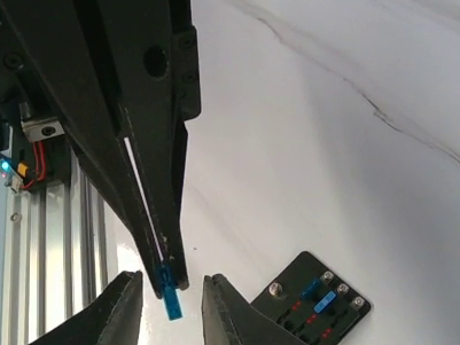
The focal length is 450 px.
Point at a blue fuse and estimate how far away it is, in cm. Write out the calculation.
Location: (172, 305)
Edge pixels: (162, 266), (176, 319)
Size in the image = √((176 - 162)² + (319 - 266)²) = 55 px
Real size ≈ 2.0 cm
Distance = focal length · real size / size in the image = 450 · 2.0 / 55 = 16.4 cm
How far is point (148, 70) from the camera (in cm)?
14.9
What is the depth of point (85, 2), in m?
0.138
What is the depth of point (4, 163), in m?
0.507
